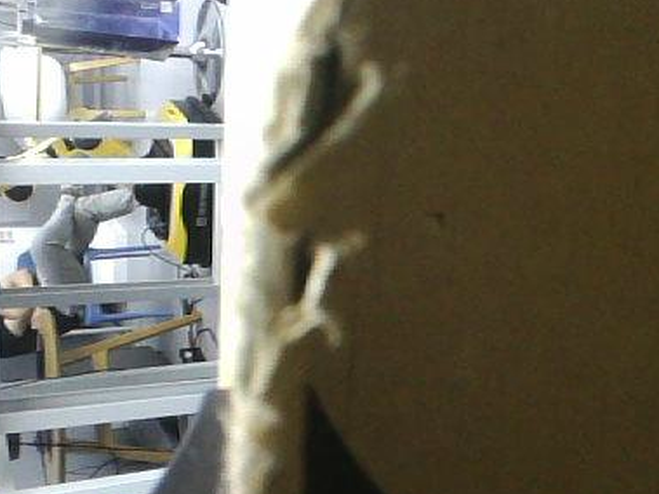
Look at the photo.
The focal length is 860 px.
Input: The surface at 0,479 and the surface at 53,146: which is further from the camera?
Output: the surface at 53,146
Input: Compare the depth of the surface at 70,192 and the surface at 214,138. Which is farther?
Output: the surface at 70,192
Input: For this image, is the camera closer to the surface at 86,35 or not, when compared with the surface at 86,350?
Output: yes
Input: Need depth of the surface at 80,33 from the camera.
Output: 197 cm
